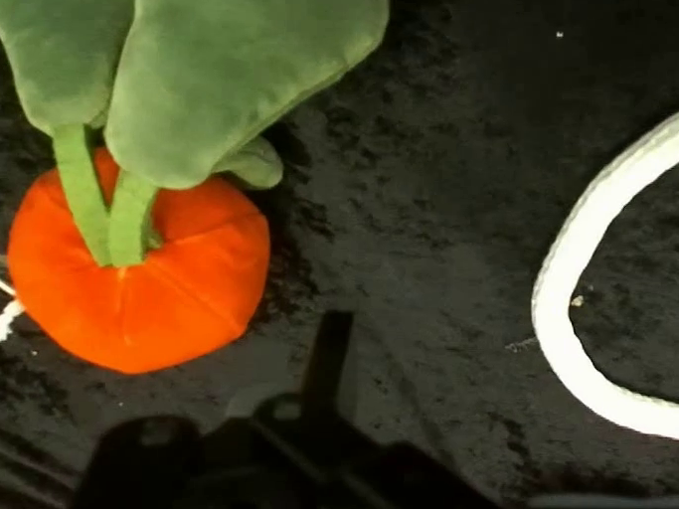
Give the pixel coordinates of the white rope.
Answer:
[555, 295]

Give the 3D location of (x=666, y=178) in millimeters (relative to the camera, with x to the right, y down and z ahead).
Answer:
(110, -26, 236)

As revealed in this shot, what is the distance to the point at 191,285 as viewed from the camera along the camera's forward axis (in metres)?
0.23

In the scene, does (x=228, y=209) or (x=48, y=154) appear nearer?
(x=228, y=209)

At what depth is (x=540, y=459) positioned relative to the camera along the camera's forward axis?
1.030ft

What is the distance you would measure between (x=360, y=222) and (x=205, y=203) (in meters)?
0.07

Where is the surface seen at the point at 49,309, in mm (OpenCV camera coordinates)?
(-86, 16, 229)

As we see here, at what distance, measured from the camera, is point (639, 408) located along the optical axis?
0.28 meters

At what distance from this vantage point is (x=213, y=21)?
18.5 cm

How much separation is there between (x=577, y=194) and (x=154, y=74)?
0.14 meters

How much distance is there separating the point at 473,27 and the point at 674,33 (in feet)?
0.20

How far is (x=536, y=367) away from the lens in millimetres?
288

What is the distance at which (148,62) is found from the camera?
7.27 inches

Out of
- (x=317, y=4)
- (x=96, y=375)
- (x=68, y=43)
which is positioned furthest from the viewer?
(x=96, y=375)

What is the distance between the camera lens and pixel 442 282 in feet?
0.91

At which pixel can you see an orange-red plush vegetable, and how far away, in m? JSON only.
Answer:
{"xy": [203, 274], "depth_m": 0.227}

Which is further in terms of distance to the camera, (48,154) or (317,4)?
(48,154)

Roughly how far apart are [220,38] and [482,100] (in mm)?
93

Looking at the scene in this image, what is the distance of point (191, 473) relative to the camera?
104mm
